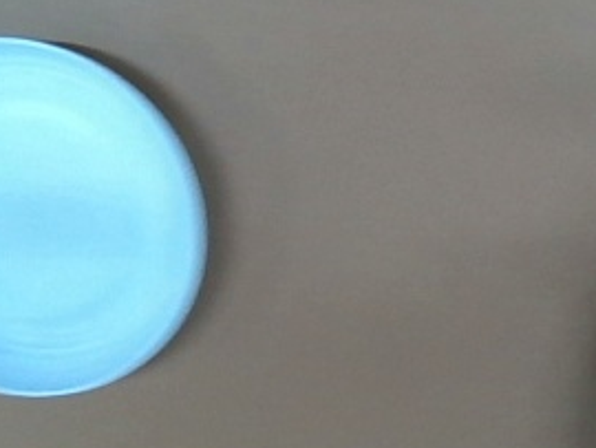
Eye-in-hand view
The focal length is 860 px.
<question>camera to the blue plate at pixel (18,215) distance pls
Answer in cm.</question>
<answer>Around 48.8 centimeters.</answer>
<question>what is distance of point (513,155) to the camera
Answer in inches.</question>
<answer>Around 17.8 inches.</answer>
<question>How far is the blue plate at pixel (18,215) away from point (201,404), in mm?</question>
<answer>Around 150 millimeters.</answer>
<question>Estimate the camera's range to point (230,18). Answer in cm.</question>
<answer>Around 45.1 centimeters.</answer>
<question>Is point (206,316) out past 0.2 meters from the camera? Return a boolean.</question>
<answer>True</answer>
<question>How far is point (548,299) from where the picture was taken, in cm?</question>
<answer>Around 47.1 centimeters.</answer>
